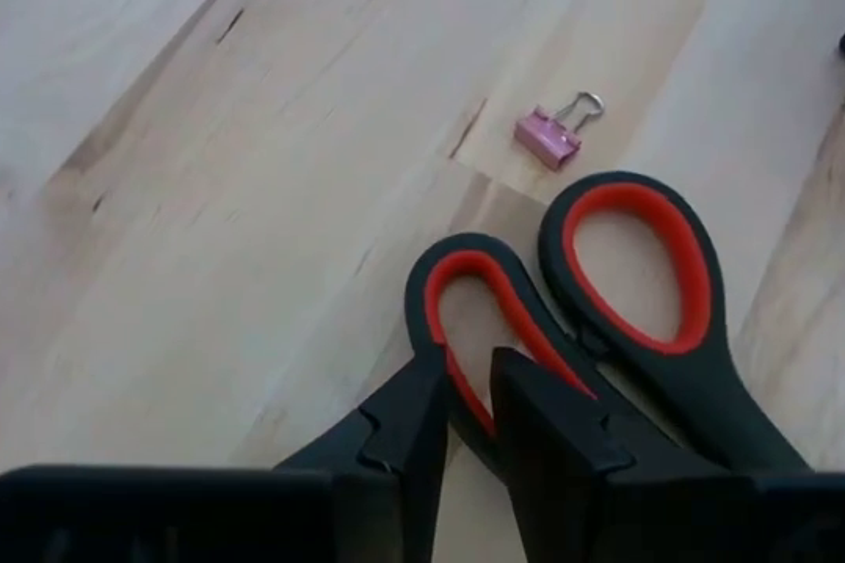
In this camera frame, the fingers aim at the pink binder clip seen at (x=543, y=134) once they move up.
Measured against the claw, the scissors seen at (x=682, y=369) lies right.
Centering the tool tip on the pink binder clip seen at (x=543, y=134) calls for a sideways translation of 2 centimetres right.
